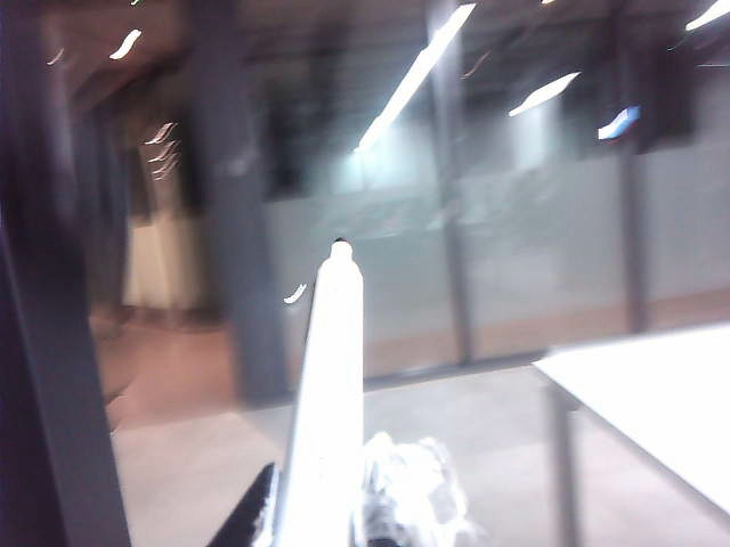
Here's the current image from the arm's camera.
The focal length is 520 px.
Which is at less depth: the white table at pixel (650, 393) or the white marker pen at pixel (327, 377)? the white marker pen
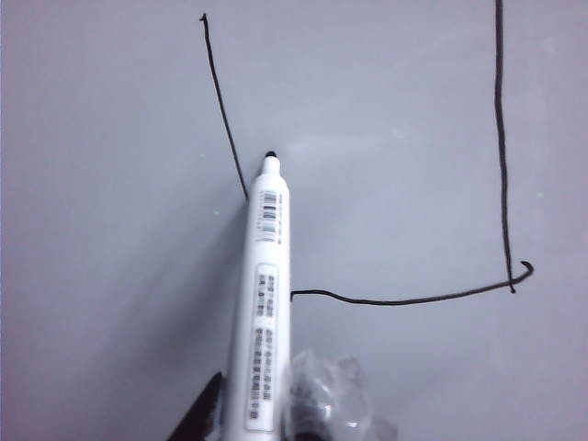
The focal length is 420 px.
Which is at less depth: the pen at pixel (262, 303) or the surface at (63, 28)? the pen at pixel (262, 303)
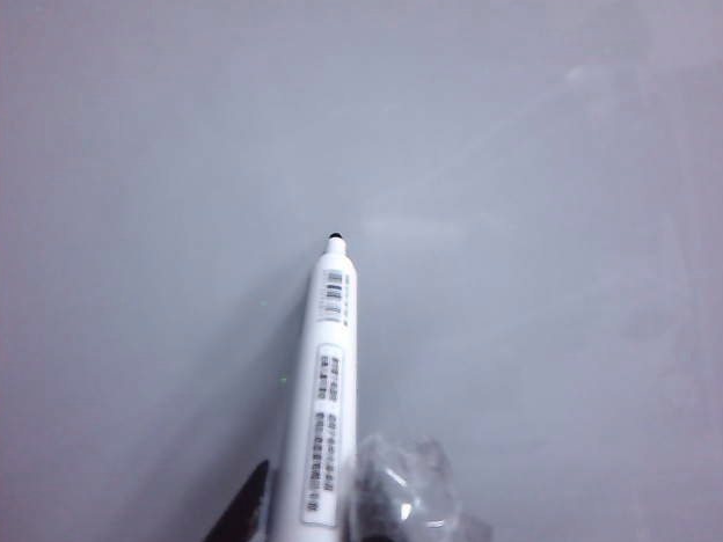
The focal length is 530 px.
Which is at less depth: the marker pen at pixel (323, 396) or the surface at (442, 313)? the marker pen at pixel (323, 396)
